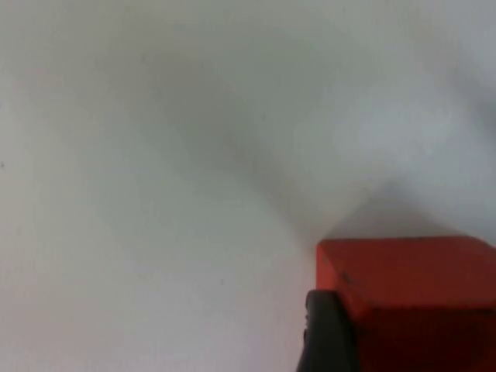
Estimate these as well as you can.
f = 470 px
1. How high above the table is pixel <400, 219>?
0.0 cm.
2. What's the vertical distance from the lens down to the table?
14.0 cm.
